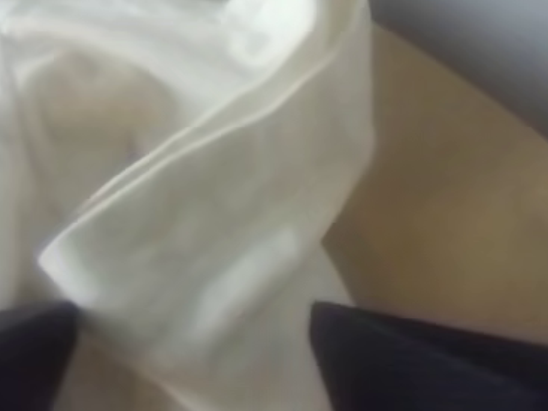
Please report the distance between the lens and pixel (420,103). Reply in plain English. Pixel (420,103) appears at a camera distance of 190 mm.
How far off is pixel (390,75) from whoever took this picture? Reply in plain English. From the viewpoint of this photo, pixel (390,75) is 191 mm away.
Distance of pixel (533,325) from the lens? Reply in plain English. Pixel (533,325) appears at a camera distance of 171 mm.
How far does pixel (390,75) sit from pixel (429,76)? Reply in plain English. The 3D distance between pixel (429,76) and pixel (390,75) comes to 18 mm.
